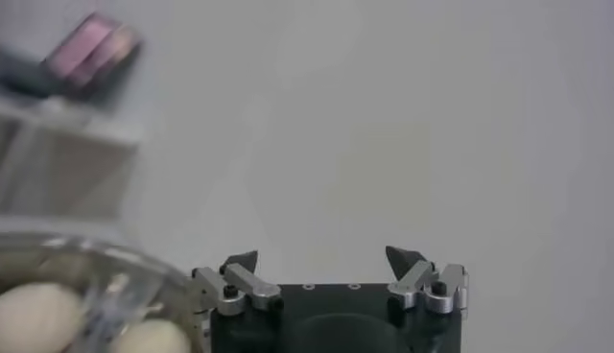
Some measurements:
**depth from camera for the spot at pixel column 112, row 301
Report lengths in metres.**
~0.358 metres

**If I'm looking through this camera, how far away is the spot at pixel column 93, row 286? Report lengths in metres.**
~0.359 metres

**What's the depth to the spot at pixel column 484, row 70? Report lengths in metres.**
~0.479 metres

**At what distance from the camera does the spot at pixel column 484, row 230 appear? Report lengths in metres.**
~0.434 metres

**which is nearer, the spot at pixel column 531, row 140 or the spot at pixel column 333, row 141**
the spot at pixel column 531, row 140

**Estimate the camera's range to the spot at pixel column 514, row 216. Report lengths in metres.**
~0.421 metres

